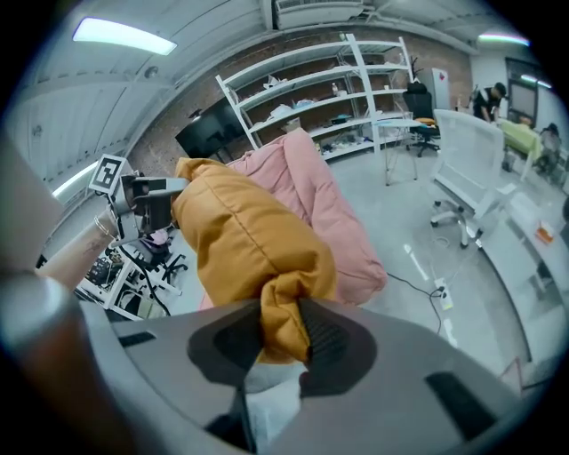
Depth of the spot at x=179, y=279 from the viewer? Around 158.7 cm
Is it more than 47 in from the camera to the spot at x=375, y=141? Yes
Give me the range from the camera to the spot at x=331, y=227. Around 44.5 cm
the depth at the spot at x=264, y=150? Around 60.9 cm
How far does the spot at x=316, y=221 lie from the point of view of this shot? Around 52.1 cm
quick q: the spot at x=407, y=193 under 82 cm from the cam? No
